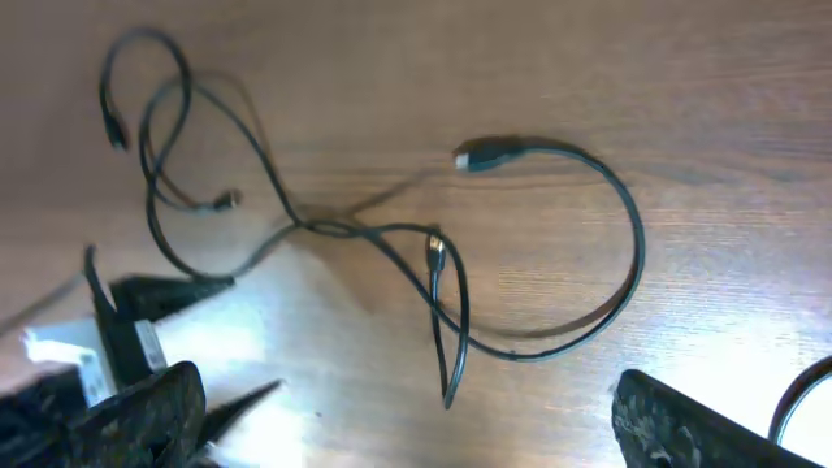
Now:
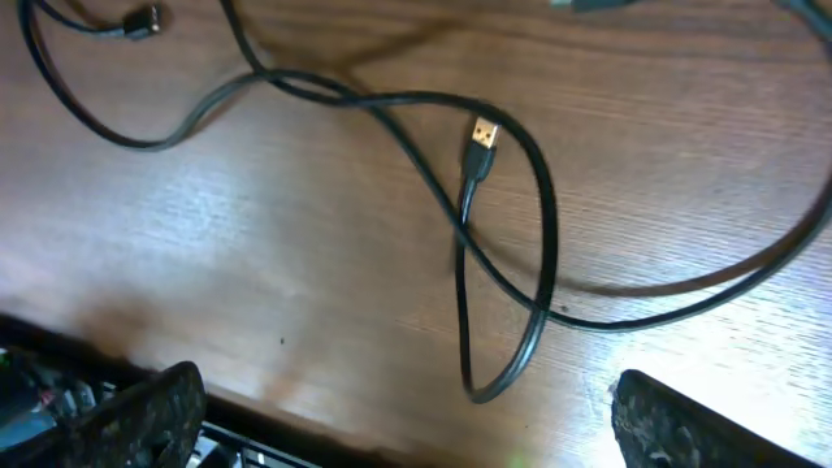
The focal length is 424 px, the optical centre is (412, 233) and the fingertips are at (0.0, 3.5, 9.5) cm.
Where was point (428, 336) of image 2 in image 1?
[425, 390]
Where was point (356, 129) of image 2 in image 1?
[359, 250]
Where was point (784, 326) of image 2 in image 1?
[650, 340]
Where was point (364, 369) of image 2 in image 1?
[381, 426]
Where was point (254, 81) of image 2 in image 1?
[294, 229]
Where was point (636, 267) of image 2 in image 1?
[547, 314]
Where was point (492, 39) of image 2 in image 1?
[433, 189]
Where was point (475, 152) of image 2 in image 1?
[432, 255]
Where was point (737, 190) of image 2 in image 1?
[590, 256]
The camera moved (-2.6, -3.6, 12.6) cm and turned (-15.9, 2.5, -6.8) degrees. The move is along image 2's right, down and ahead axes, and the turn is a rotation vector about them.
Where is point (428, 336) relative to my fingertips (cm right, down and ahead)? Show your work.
In image 1: (425, 390)
Lens distortion: small
With the camera's turn undone = (425, 390) rotated by (15.9, -2.5, 6.8) degrees = (395, 265)
Shift in y = 265 - 336 = -71 px
Pixels from centre = 265 - 233 = 32 px
Depth = (focal length * move down - pixels from centre * move ahead) / shift = (424 * (-3.6) - 32 * 12.6) / (-71) = (-1526.4 - 403.2) / (-71) = -1929.6 / (-71) = 27.2 cm
Right of the camera = (x - centre x) * depth / focal length = (428 - 412) * 27.2 / 424 = 1.0 cm
Down from the camera = (y - centre y) * depth / focal length = (336 - 233) * 27.2 / 424 = 6.6 cm
From the fingertips = (right, down, depth) - fingertips = (1.0, 6.6, 27.2) - (0.0, 3.5, 9.5) = (1.0, 3.1, 17.7) cm
Is that point where the fingertips would close? no
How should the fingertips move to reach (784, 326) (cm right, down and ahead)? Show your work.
In image 1: (650, 340)
Lens distortion: small
With the camera's turn undone = (650, 340) rotated by (15.9, -2.5, 6.8) degrees = (611, 244)
Shift in x = 611 - 784 = -173 px
Pixels from centre = 611 - 412 = 199 px
Depth = (focal length * move right - pixels from centre * move ahead) / shift = (424 * (-2.6) - 199 * 12.6) / (-173) = (-1102.4 - 2507.4) / (-173) = -3609.8 / (-173) = 20.9 cm
Right of the camera ~ 18.6 cm
Down from the camera ~ 4.7 cm
From the fingertips = (right, down, depth) - fingertips = (18.6, 4.7, 20.9) - (0.0, 3.5, 9.5) = (18.6, 1.2, 11.4) cm
Is that point where the fingertips would close? no
